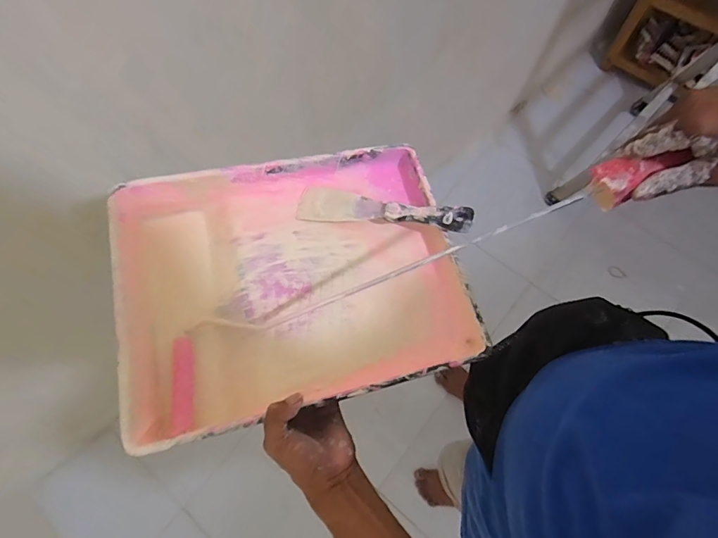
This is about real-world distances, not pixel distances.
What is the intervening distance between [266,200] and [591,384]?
394 millimetres

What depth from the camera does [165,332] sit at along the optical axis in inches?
18.36

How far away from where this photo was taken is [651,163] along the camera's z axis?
13.79 inches

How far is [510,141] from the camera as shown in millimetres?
1591

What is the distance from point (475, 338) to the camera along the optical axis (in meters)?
0.448

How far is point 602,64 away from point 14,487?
2.522 m

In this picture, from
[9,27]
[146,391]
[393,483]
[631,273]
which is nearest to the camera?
[146,391]

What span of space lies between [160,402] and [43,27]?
0.439m

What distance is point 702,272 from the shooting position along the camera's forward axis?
4.650 feet

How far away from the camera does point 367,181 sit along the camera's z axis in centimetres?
53.4

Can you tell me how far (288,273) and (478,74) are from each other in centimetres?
136.1

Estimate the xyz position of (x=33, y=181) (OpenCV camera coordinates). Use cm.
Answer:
(-46.2, -12.4, 59.6)

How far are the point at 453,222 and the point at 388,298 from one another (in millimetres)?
110

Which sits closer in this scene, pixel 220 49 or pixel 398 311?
pixel 398 311

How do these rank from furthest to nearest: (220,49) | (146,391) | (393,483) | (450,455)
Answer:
1. (393,483)
2. (450,455)
3. (220,49)
4. (146,391)

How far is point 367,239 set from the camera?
50.7 cm

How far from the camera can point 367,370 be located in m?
0.454

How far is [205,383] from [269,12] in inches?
20.29

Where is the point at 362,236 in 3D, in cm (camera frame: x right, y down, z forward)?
(0.4, -3.9, 50.7)

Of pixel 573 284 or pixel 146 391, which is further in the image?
pixel 573 284

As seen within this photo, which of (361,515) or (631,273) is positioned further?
(631,273)

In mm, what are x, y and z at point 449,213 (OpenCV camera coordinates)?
(99, -61, 461)

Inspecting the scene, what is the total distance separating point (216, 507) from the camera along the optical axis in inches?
48.60
